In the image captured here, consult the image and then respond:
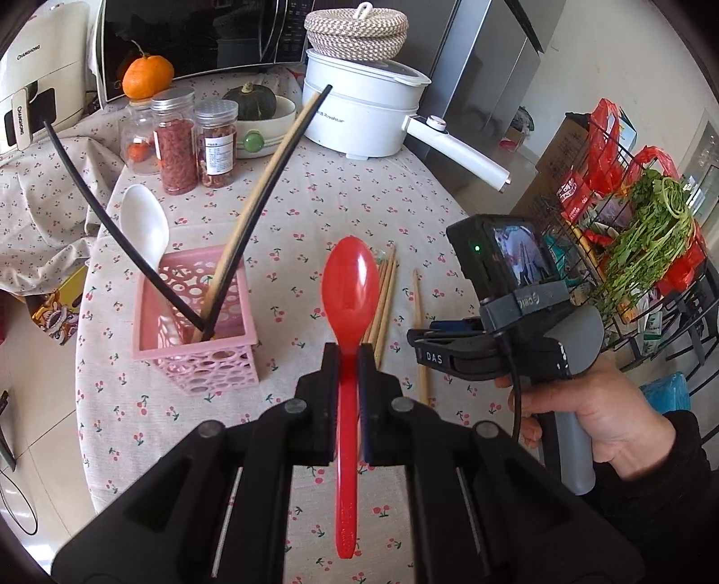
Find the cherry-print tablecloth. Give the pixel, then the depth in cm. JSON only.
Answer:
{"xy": [314, 197], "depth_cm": 38.2}

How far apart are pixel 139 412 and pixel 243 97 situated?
44.0cm

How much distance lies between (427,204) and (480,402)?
0.32 m

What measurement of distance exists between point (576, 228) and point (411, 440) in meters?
0.48

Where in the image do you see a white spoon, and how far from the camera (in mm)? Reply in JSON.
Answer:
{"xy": [146, 228], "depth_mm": 137}

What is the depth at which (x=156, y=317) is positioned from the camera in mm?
155

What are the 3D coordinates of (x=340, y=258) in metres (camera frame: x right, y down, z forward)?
(-0.004, -0.012, 0.138)

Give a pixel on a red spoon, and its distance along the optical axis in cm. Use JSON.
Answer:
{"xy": [351, 282], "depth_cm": 13.5}

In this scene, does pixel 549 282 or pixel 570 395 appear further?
pixel 549 282

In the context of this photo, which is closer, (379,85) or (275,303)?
(275,303)

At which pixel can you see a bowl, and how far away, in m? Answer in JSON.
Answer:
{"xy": [266, 125], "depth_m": 0.356}

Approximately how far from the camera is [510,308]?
133mm

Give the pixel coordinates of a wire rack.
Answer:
(652, 251)

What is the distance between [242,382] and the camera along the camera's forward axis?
0.20 meters

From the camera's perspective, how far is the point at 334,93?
1.209ft

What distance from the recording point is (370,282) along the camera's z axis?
13.8 centimetres

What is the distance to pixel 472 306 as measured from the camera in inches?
12.84

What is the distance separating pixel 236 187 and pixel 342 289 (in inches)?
12.13

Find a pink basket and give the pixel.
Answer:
(197, 332)

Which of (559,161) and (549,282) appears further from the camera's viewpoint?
(559,161)

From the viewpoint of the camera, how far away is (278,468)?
5.3 cm

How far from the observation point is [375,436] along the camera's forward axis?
2.74 inches

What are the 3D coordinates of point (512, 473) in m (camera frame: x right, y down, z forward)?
(0.042, 0.048, 0.047)
